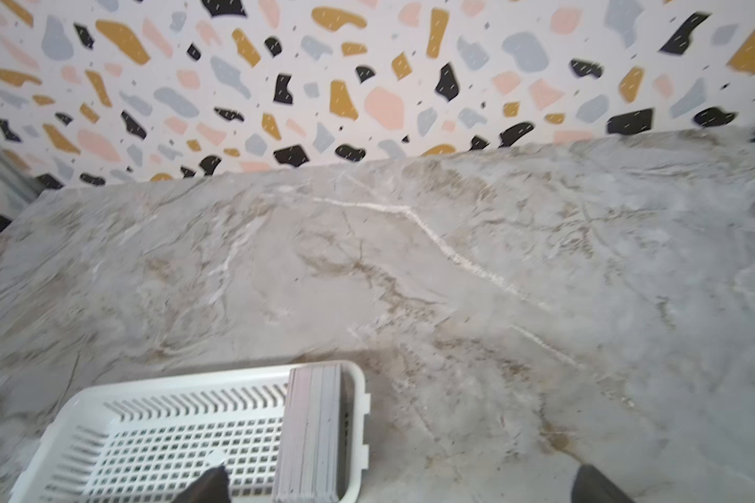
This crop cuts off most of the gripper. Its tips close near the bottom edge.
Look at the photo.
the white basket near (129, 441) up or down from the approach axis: Down.
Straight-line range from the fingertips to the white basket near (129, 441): 35 centimetres.
